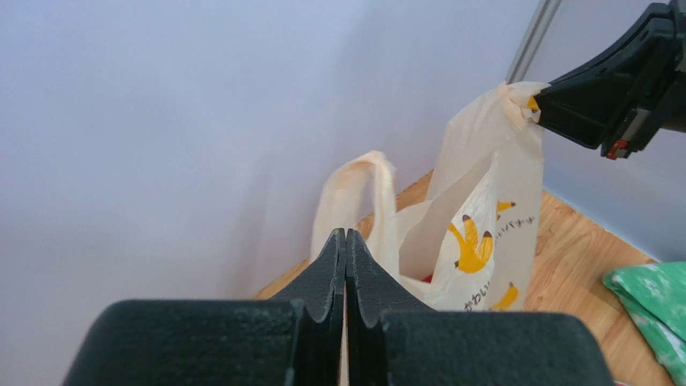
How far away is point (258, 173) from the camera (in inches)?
16.49

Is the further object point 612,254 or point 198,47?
point 612,254

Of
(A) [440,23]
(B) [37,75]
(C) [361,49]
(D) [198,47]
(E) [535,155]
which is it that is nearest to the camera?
(B) [37,75]

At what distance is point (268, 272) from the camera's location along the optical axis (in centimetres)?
57.6

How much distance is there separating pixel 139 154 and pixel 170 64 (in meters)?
0.084

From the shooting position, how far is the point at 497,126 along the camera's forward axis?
1.049ft

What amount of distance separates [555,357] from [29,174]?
0.336 metres

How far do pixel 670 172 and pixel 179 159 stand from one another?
0.859m

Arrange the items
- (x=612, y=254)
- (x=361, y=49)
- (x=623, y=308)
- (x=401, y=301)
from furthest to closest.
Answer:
(x=612, y=254), (x=623, y=308), (x=361, y=49), (x=401, y=301)

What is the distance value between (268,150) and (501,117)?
0.251m

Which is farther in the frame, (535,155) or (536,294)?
(536,294)

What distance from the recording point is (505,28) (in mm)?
650

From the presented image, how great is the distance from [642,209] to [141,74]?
0.923 meters

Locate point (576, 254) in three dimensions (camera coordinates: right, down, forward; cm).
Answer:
(45.9, 11.8, 69.1)

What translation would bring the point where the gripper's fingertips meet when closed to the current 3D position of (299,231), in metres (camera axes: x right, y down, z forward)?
(-0.078, 0.039, 0.420)

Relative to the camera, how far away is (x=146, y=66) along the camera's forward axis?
0.859ft

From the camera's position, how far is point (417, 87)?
0.553 m

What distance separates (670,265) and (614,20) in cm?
47.8

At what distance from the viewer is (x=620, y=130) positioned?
0.861 feet

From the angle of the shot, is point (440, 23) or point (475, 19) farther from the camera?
point (475, 19)

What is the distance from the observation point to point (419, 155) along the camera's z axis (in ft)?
2.377

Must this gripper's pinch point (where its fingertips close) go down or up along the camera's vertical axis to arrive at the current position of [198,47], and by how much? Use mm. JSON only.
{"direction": "up", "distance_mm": 139}

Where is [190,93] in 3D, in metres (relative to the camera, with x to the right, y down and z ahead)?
(-0.136, -0.089, 0.299)

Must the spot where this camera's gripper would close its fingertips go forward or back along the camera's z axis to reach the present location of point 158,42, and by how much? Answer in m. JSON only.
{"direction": "forward", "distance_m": 0.109}

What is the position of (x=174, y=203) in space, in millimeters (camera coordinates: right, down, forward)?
(-179, 7, 357)

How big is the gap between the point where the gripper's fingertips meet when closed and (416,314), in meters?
0.115

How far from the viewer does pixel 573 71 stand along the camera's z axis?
0.291 m
